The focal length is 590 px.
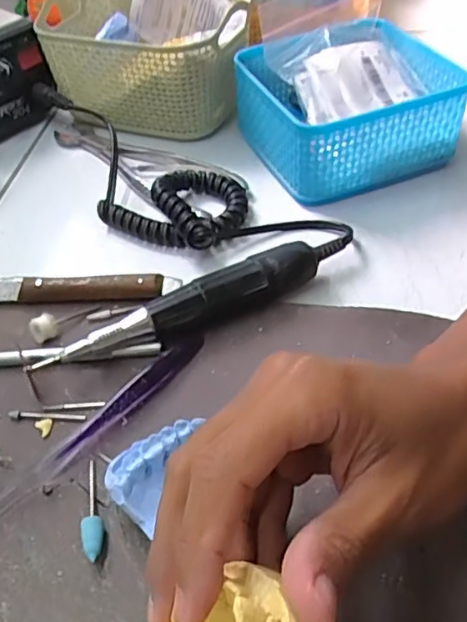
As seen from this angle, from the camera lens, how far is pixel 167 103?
45.7 cm

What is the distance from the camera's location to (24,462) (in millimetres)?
290

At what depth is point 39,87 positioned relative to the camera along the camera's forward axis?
0.497 m

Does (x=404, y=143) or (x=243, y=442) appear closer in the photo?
(x=243, y=442)

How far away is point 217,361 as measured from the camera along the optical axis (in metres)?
0.327

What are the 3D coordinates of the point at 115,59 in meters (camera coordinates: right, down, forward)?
(-0.090, -0.190, 0.441)

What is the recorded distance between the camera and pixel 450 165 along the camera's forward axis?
0.441 meters

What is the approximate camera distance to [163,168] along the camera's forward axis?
456 millimetres

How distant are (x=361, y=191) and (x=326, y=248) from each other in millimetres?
80

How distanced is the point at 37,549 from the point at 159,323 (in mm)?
128

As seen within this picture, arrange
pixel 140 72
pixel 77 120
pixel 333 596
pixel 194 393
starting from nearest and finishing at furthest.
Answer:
pixel 333 596, pixel 194 393, pixel 140 72, pixel 77 120

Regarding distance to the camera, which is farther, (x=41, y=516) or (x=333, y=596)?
(x=41, y=516)

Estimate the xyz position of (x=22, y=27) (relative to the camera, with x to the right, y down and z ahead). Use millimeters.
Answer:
(-171, -231, 469)

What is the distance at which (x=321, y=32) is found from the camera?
0.442 meters

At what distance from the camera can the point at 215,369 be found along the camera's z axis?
0.325 metres

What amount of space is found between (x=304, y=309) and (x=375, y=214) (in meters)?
0.100

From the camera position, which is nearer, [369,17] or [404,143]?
[404,143]

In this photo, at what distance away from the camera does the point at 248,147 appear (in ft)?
1.568

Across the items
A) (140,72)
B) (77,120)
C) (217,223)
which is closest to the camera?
(217,223)

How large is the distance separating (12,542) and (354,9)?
1.444ft

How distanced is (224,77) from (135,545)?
13.85 inches

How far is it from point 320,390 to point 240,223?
0.234 m

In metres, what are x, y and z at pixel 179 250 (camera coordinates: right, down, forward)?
(-0.037, -0.041, 0.395)
